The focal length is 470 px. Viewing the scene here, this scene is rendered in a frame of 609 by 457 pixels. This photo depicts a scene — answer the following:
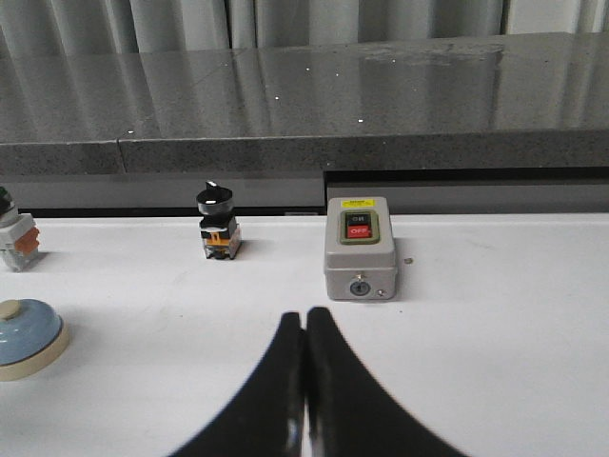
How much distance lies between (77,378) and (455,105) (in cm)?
46.8

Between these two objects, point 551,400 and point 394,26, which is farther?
point 394,26

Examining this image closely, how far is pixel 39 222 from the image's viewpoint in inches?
22.13

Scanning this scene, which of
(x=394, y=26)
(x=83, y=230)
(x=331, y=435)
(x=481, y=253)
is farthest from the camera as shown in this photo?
(x=394, y=26)

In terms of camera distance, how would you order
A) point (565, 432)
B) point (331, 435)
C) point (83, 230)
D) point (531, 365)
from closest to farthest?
point (331, 435) < point (565, 432) < point (531, 365) < point (83, 230)

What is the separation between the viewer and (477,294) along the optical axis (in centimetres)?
39.1

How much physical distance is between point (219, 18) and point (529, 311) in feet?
2.981

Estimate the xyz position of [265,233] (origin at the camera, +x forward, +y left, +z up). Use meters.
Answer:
(0.506, 0.038, -0.018)

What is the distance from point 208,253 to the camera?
46.3 cm

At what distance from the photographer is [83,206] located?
1.860ft

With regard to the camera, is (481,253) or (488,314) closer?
(488,314)

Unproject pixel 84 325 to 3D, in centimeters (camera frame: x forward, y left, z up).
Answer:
(39.2, 18.0, -8.9)

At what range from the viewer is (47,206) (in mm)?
572

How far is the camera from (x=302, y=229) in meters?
0.507

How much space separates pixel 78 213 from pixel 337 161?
1.059 ft

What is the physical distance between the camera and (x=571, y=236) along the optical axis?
0.460 meters

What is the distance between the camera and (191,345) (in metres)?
0.363

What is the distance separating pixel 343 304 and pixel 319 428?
32.0cm

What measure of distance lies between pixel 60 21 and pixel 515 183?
3.494 feet

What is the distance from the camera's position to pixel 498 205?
50.7cm

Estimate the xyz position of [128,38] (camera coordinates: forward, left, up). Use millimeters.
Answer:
(1092, 399, 413)

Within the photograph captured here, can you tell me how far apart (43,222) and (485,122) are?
1.682 feet
